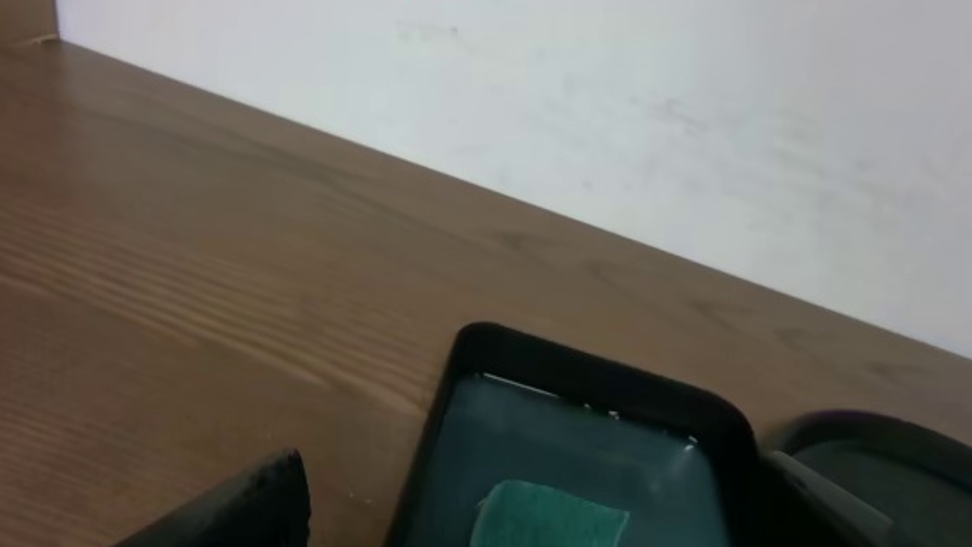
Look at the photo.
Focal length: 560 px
Operator: How much should the claw move across and up or down to aim at the green sponge?
Robot: 6 millimetres right, then 135 millimetres down
Operator: How far ahead along the tool axis is the green sponge from the TCP?
Robot: 96 millimetres
